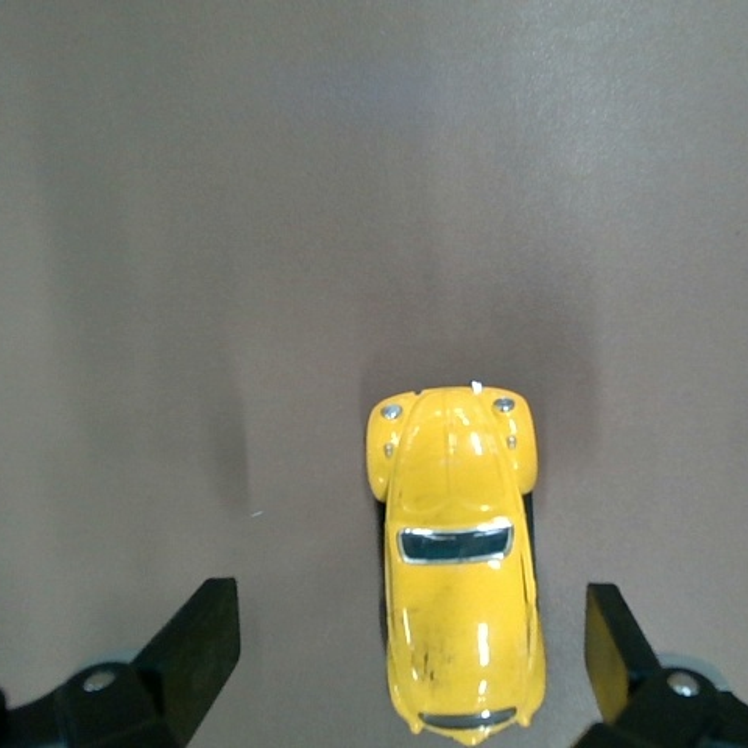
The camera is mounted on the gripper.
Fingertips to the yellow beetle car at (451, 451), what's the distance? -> Approx. 42mm.
